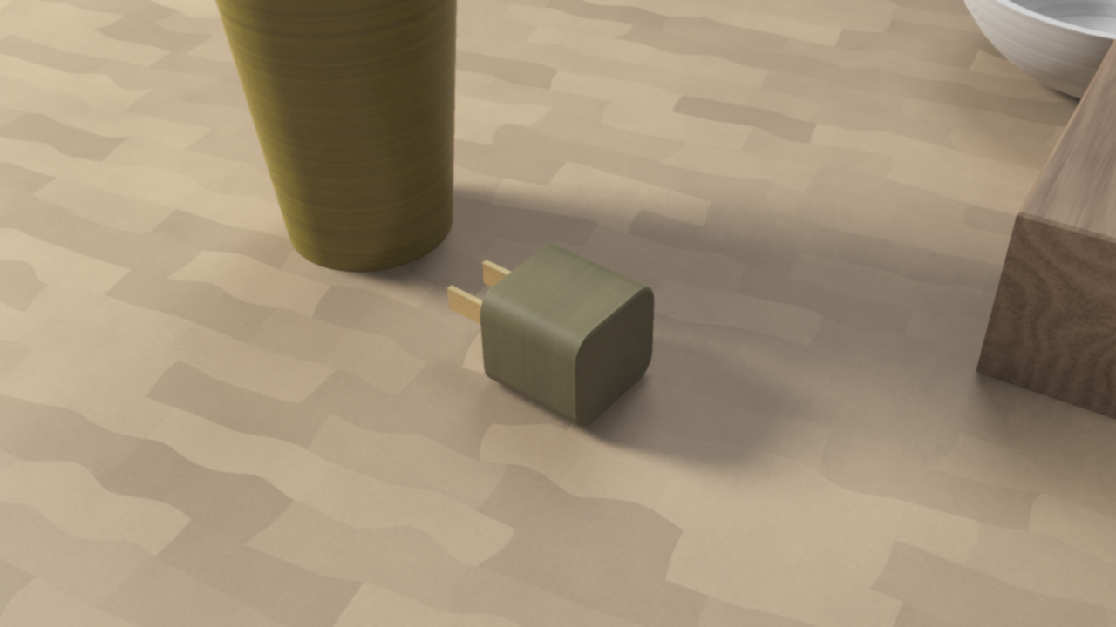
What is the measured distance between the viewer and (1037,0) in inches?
16.78

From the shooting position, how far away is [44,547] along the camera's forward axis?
0.26m

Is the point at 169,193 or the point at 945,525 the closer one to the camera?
the point at 945,525

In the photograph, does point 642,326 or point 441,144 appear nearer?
point 642,326

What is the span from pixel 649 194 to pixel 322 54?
0.365ft

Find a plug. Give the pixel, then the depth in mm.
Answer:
(562, 331), 265 mm

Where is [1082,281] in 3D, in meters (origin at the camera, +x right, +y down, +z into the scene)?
(0.112, -0.007, 0.263)

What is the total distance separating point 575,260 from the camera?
284 mm

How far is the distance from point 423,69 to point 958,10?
235 mm

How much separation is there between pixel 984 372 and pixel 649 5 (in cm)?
21.5

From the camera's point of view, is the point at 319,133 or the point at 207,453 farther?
the point at 319,133

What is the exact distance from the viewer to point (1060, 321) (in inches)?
10.68

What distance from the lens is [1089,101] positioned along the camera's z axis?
0.30m

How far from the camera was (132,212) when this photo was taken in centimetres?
35.2

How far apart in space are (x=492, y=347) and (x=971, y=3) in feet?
0.67

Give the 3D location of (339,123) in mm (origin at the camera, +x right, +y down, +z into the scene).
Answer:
(-52, -45, 294)

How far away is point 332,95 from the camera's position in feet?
0.94

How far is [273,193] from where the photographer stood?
1.173 ft
